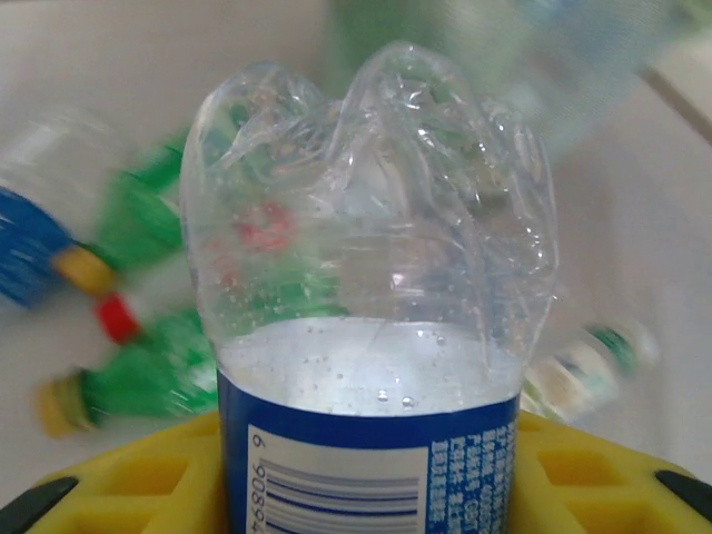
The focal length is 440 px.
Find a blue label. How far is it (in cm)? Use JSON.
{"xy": [307, 472], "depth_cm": 5.4}
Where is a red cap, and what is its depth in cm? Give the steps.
Location: (115, 316)
Edges: (105, 328), (129, 311)
Span in pixels = sqrt((129 - 105)^2 + (328 - 311)^2) = 29 px
Physical span: about 1.7 cm
Distance from the camera = focal length * physical span / span in pixels = 440 * 1.7 / 29 = 25.8 cm
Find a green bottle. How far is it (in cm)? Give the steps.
Location: (139, 221)
Edges: (89, 293), (181, 164)
Span in pixels = sqrt((181 - 89)^2 + (293 - 164)^2) = 158 px
Physical span: about 9.0 cm
Distance from the camera = focal length * physical span / span in pixels = 440 * 9.0 / 158 = 25.1 cm
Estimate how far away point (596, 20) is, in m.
0.206
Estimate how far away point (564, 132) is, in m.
0.290
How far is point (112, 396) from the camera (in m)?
0.216
